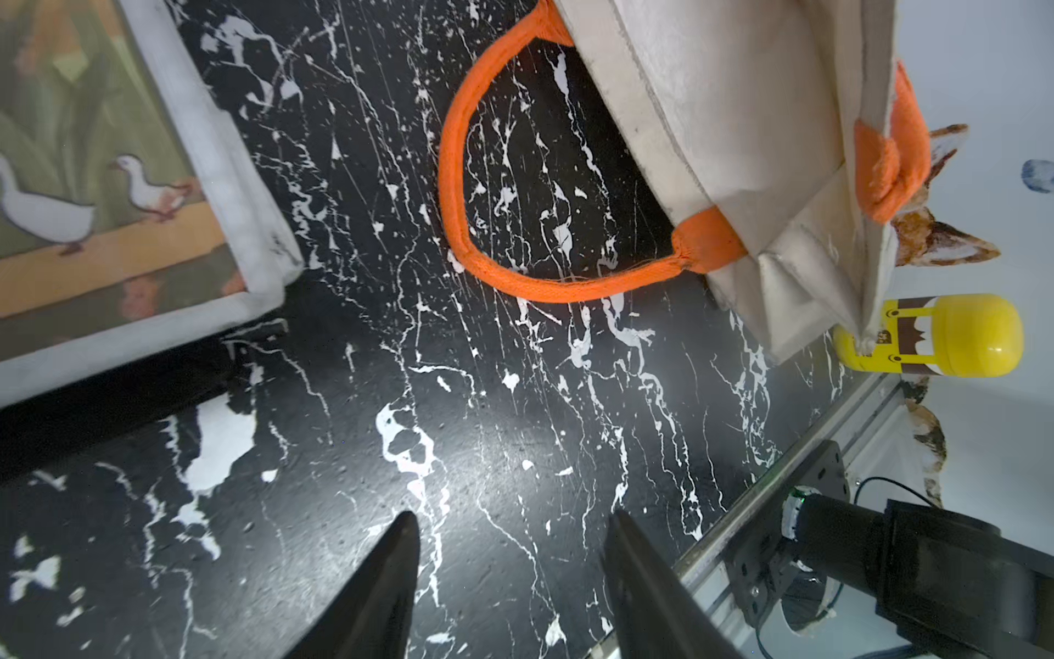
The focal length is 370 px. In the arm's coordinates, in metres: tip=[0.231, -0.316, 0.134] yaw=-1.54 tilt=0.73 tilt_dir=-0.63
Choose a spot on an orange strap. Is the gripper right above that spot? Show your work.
Orange strap: at (891, 158)
Where the gripper would land: (409, 438)
Error right in the image: about 0.161 m
Error up in the image: about 0.118 m
Image right, in the arm's axes = (cos(yaw), sin(yaw)) = (cos(-1.54), sin(-1.54)) = (0.031, -1.000)
Image up, in the arm's axes = (-sin(yaw), cos(yaw)) = (1.000, 0.031)
Move = error right * image right + error up * image up = 0.161 * (0.031, -1.000) + 0.118 * (1.000, 0.031) = (0.123, -0.157) m
New position = tip + move = (0.231, -0.316) + (0.123, -0.157) = (0.354, -0.473) m
Distance to move = sqrt(0.123^2 + (-0.157)^2) = 0.199 m
Lined up (within 0.02 m)? 0.199 >= 0.02, so no
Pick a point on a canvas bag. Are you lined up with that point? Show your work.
Canvas bag: at (733, 81)
Where the gripper would land: (409, 438)
Error right in the image: about 0.154 m
Error up in the image: about 0.184 m
Image right, in the arm's axes = (cos(yaw), sin(yaw)) = (cos(-1.54), sin(-1.54)) = (0.031, -1.000)
Image up, in the arm's axes = (-sin(yaw), cos(yaw)) = (1.000, 0.031)
Move = error right * image right + error up * image up = 0.154 * (0.031, -1.000) + 0.184 * (1.000, 0.031) = (0.189, -0.148) m
New position = tip + move = (0.231, -0.316) + (0.189, -0.148) = (0.420, -0.464) m
Distance to move = sqrt(0.189^2 + (-0.148)^2) = 0.240 m
Lined up (within 0.02 m)? 0.240 >= 0.02, so no
